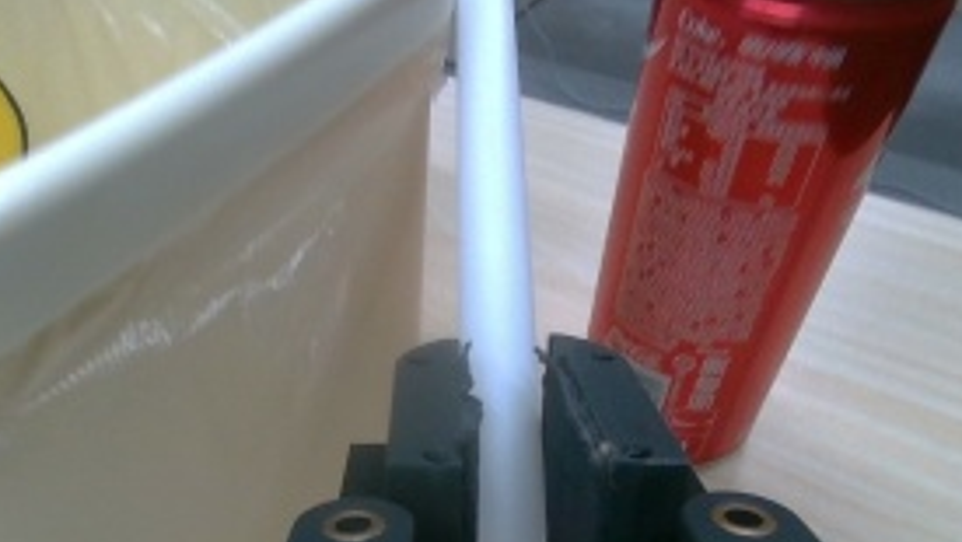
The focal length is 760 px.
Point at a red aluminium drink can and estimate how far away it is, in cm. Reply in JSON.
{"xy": [802, 12], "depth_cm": 13.6}
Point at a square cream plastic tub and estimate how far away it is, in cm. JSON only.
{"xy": [33, 407], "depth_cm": 10.5}
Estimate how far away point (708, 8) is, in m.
0.144
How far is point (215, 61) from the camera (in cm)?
10.7
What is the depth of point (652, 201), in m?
0.176
